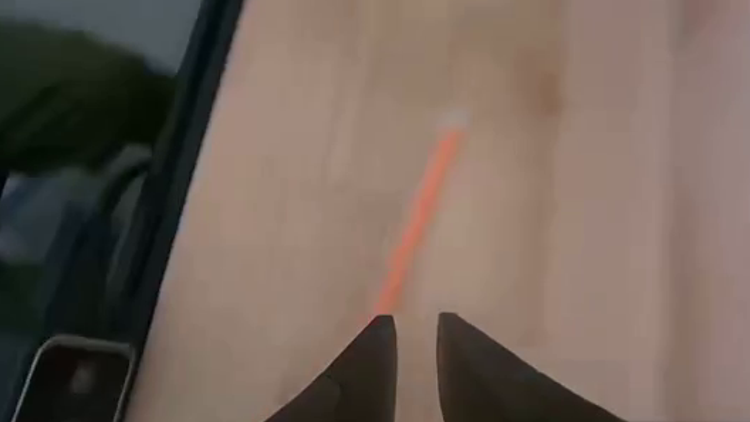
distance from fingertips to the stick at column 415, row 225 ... 8.2cm
